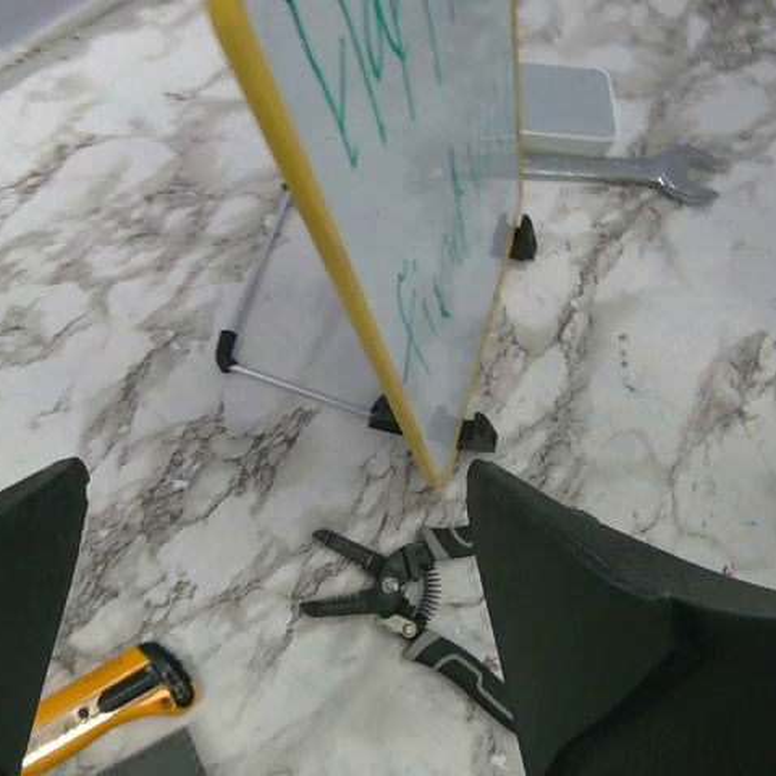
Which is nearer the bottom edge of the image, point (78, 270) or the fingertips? The fingertips are nearer the bottom of the image than point (78, 270).
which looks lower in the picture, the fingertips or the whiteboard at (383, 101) In the picture, the fingertips appear lower than the whiteboard at (383, 101).
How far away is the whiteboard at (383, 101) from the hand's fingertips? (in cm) Something like 11.3 centimeters.
